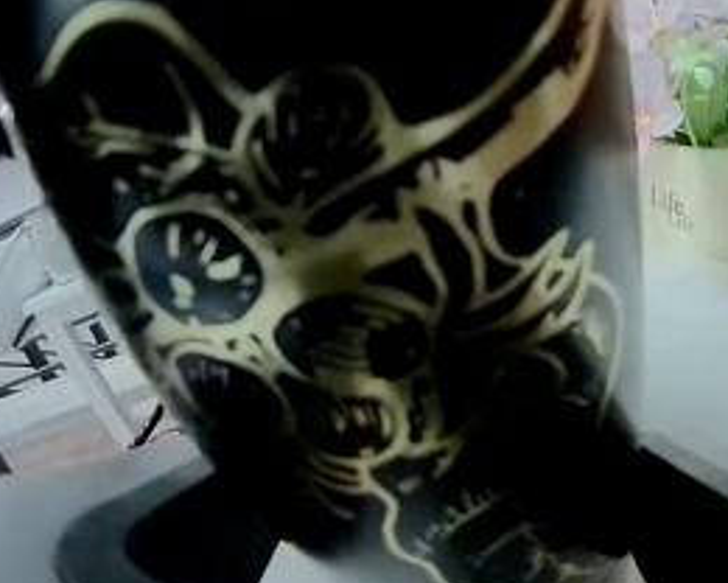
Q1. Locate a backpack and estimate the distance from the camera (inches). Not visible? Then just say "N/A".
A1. N/A

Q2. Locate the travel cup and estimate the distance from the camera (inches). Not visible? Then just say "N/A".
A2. x=326, y=228, 2.1 inches

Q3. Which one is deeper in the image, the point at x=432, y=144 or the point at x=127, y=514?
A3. the point at x=127, y=514

